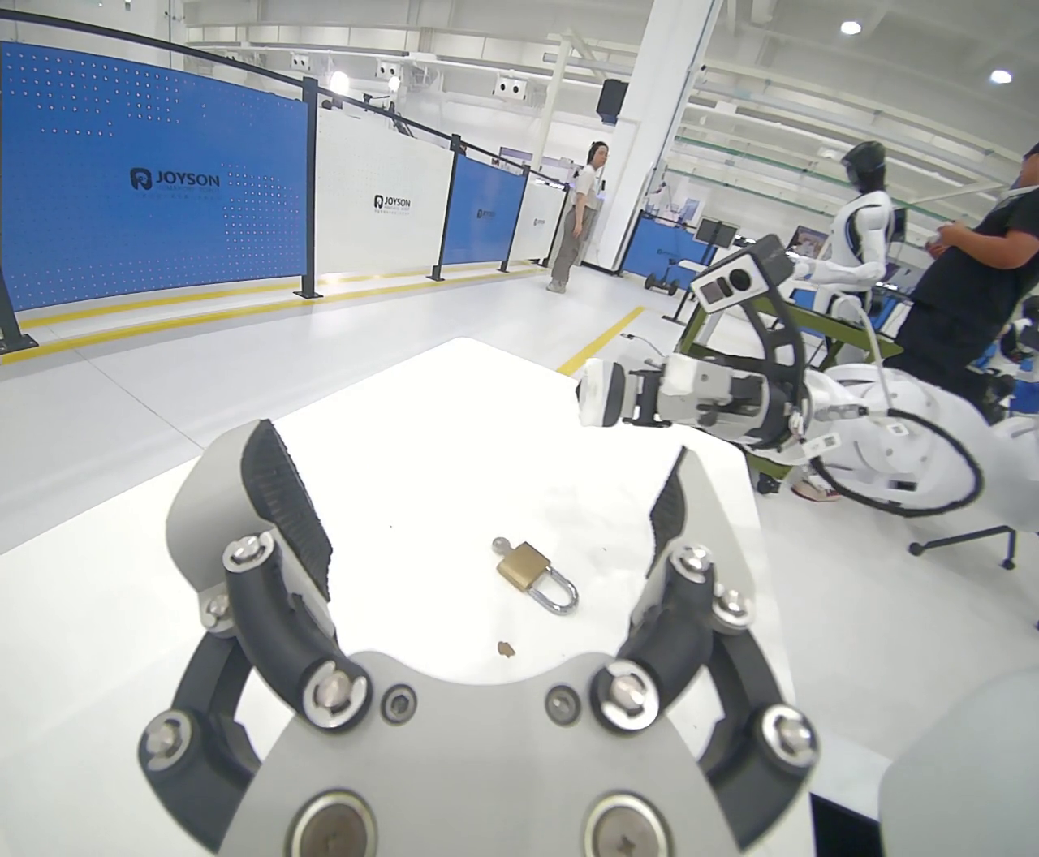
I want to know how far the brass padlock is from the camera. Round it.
0.36 m
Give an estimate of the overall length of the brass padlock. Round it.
0.09 m
